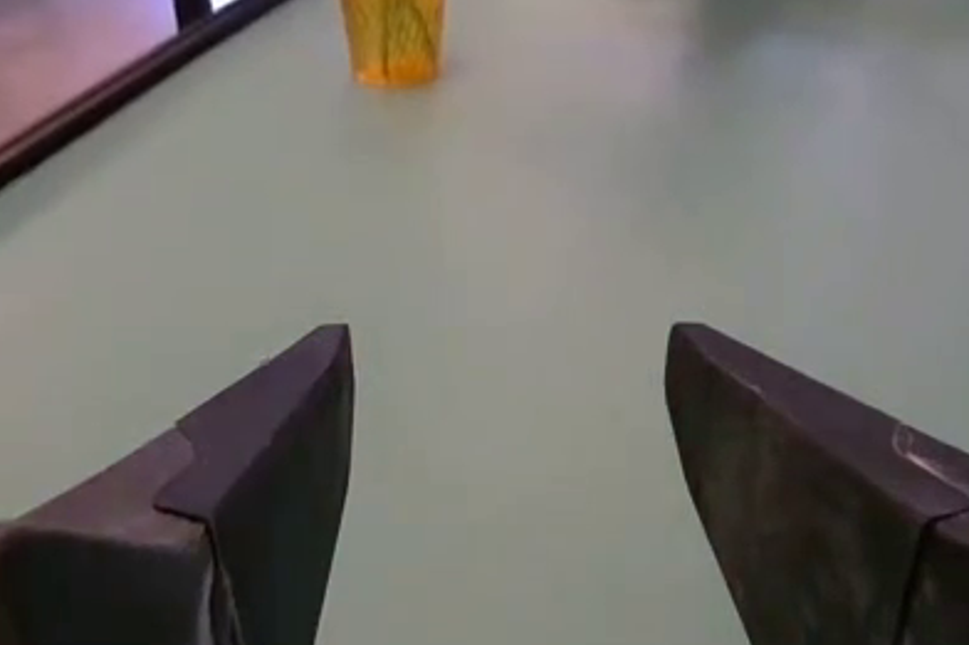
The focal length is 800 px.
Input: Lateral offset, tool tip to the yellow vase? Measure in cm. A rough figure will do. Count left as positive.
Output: 4
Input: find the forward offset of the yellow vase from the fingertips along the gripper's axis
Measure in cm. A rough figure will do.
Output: 42
